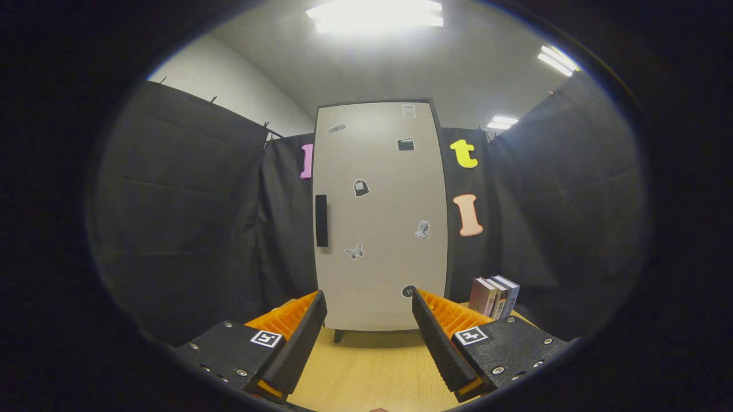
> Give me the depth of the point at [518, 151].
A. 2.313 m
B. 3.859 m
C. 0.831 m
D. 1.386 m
C. 0.831 m
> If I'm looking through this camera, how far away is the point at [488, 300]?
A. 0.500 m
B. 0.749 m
A. 0.500 m
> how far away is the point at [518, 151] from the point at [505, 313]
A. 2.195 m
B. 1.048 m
B. 1.048 m
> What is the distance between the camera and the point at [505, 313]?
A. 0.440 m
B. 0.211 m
A. 0.440 m
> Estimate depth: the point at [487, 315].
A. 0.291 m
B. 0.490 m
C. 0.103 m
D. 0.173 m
B. 0.490 m
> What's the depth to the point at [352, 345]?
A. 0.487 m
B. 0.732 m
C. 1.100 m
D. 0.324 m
A. 0.487 m
